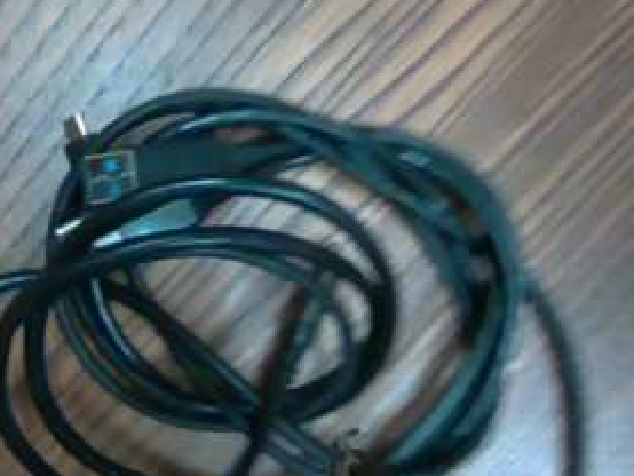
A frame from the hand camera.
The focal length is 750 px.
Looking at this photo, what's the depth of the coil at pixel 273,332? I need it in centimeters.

The coil at pixel 273,332 sits about 21.9 cm away.

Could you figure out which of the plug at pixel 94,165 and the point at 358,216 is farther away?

The point at 358,216 is deeper.

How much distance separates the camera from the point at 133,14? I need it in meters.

Somewhere near 0.210 m.

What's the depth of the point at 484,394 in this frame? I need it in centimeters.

I'd estimate 22.4 cm.

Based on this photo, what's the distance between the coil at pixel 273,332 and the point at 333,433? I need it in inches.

Looks like 1.3 in.

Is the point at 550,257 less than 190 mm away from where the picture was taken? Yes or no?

No.

